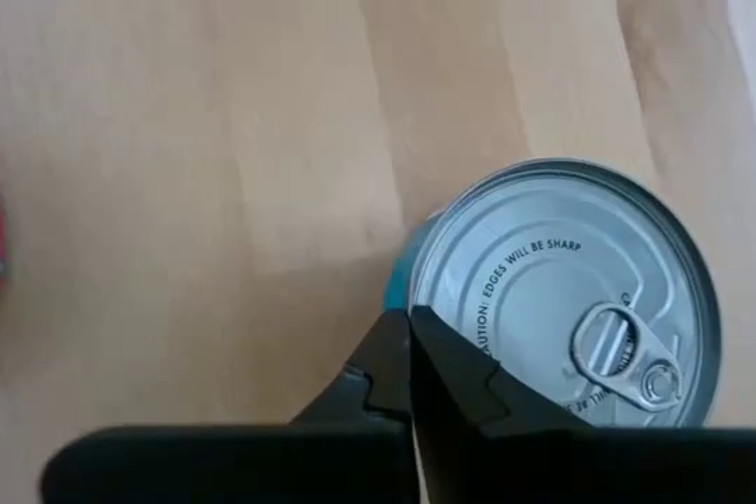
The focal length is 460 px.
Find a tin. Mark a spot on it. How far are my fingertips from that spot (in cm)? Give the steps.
Where the fingertips would meet: at (413, 329), depth ≈ 10.9 cm
Tin: at (555, 265), depth ≈ 11.5 cm
Ahead = object depth - fingertip depth = 11.5 - 10.9 = 0.6 cm
Right of the fingertips ≈ 3.7 cm
Down from the fingertips ≈ -1.5 cm
Distance = sqrt(ahead^2 + right^2 + down^2) = sqrt(0.6^2 + 3.7^2 + (-1.5)^2) = 4.0 cm
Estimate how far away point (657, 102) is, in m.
0.15
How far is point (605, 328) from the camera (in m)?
0.12
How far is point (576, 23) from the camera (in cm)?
15.2
